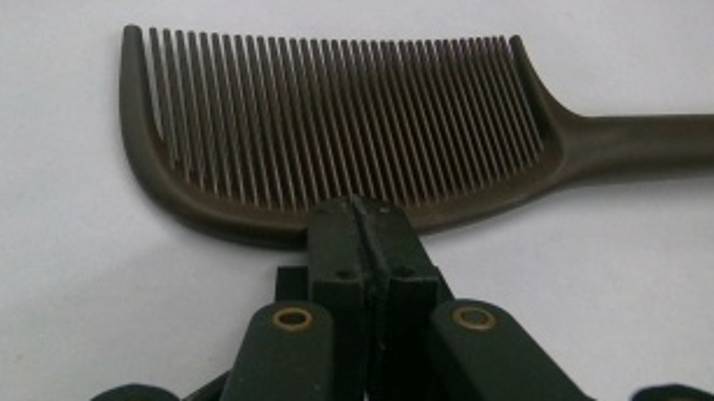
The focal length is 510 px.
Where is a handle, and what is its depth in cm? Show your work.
Position in the image: (626, 148)
Opposite edges: (678, 117), (680, 175)
Size in the image = sqrt((680 - 678)^2 + (175 - 117)^2) = 58 px
Actual size: about 1.6 cm
Depth = focal length * actual size / size in the image = 510 * 1.6 / 58 = 14.1 cm
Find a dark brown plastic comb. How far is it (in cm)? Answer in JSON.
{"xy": [276, 124], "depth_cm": 11.5}
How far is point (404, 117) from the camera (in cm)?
12.6
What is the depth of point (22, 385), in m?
0.086
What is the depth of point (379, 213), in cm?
9.5
